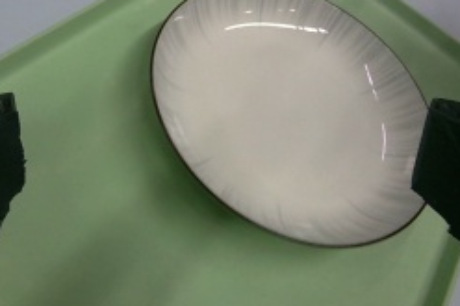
> If an object at the centre and the tray at pixel 123,245 were listed from right to left, would the tray at pixel 123,245 be listed after or before the centre object?
after
> If this photo were rotated a quarter turn anticlockwise, which part would the tray at pixel 123,245 end up in, bottom or top?
bottom
